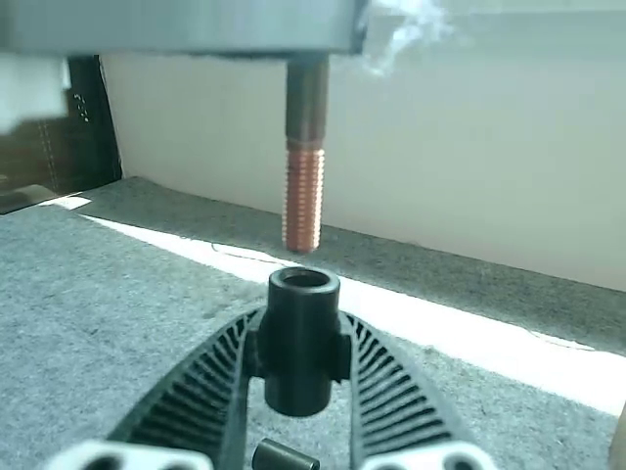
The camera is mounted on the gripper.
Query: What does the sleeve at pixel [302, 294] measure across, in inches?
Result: ~0.8 inches
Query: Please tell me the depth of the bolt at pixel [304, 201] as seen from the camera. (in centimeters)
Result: ~10.5 centimeters
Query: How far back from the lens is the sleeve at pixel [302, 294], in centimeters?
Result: ~11.2 centimeters
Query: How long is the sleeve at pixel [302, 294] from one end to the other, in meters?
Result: ~0.040 meters
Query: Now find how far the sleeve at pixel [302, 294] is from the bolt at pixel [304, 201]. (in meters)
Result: ~0.024 meters
